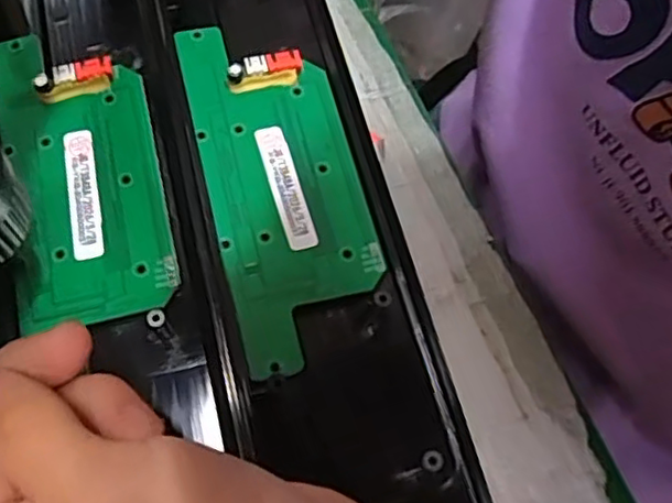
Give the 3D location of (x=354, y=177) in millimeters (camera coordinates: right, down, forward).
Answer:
(5, -27, 251)

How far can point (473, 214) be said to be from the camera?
270mm

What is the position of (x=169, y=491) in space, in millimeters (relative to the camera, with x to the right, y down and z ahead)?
(-31, 44, 125)

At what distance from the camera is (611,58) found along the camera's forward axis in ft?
0.801

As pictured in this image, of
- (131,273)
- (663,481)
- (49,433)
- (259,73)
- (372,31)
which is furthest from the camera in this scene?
(663,481)

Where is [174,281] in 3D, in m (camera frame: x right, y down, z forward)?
(-0.054, 0.010, 0.223)

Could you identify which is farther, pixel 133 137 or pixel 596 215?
pixel 596 215

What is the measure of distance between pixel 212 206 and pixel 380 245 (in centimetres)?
6.0

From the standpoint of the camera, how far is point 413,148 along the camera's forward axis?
0.909ft

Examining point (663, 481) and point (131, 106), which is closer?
point (131, 106)

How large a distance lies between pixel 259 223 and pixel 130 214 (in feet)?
0.146

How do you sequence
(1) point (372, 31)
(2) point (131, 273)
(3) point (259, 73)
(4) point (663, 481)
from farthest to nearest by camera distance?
(4) point (663, 481) → (1) point (372, 31) → (3) point (259, 73) → (2) point (131, 273)

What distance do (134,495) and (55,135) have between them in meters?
0.157

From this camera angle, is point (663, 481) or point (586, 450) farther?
point (663, 481)

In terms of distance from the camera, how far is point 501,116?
29.1 cm

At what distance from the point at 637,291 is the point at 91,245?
19.7cm

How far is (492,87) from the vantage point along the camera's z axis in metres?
0.292

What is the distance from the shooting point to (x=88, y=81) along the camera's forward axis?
242 mm

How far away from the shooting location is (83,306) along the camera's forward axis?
21.8 centimetres

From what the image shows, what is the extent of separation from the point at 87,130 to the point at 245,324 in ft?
0.302

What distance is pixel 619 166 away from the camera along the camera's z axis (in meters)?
0.258

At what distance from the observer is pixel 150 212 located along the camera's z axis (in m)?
0.231

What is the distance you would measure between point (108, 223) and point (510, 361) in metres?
0.147
